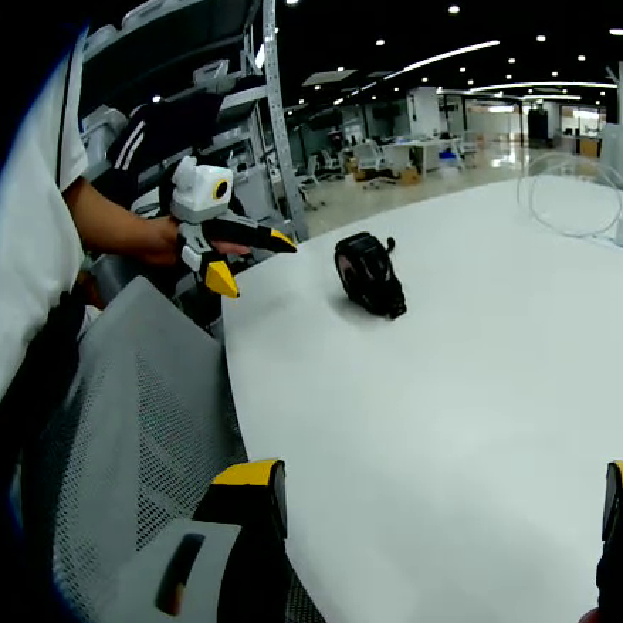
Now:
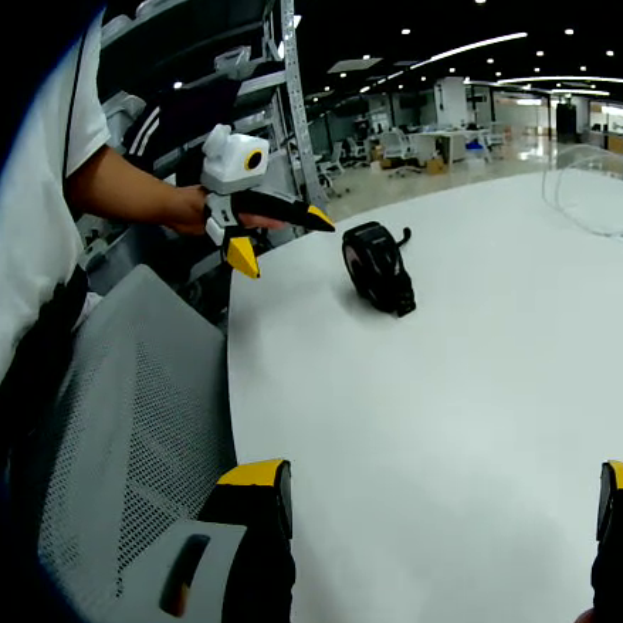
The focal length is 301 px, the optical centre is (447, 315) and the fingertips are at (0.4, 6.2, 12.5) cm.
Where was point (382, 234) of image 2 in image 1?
[373, 243]
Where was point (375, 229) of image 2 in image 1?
[366, 238]
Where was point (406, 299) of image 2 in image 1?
[398, 302]
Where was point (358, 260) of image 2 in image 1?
[351, 268]
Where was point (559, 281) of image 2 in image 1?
[538, 281]
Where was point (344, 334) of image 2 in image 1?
[336, 339]
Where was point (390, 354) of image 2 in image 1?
[382, 357]
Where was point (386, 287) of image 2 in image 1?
[379, 292]
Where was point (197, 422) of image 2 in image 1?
[202, 426]
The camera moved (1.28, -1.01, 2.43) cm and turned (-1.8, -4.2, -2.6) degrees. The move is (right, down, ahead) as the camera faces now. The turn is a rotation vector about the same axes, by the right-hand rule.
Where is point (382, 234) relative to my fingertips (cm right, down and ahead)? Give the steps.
Same point in image 1: (373, 243)
Lens distortion: small
Corrected for the turn = (373, 243) rotated by (1.8, 4.2, 2.6) degrees = (399, 231)
Shift in x = 399 - 382 = 17 px
Pixels from centre = 399 - 447 = -48 px
Depth = (focal length · move right - pixels from centre · move ahead) / shift = (301 · 1.28 - (-48) · 2.43) / 17 = (385.28 - (-116.64)) / 17 = 501.92 / 17 = 29.5 cm
Right of the camera ≈ -6.6 cm
Down from the camera ≈ -8.2 cm
From the fingertips = (right, down, depth) - fingertips = (-6.6, -8.2, 29.5) - (0.4, 6.2, 12.5) = (-7.0, -14.4, 17.0) cm
Would the fingertips close on that exact spot? no
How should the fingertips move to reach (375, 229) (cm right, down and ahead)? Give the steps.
Same point in image 1: (366, 238)
Lens distortion: small
Corrected for the turn = (366, 238) rotated by (1.8, 4.2, 2.6) degrees = (392, 226)
Shift in x = 392 - 375 = 17 px
Pixels from centre = 392 - 447 = -55 px
Depth = (focal length · move right - pixels from centre · move ahead) / shift = (301 · 1.28 - (-55) · 2.43) / 17 = (385.28 - (-133.65)) / 17 = 518.93 / 17 = 30.5 cm
Right of the camera ≈ -7.7 cm
Down from the camera ≈ -9.2 cm
From the fingertips = (right, down, depth) - fingertips = (-7.7, -9.2, 30.5) - (0.4, 6.2, 12.5) = (-8.1, -15.4, 18.0) cm
Would the fingertips close on that exact spot? no
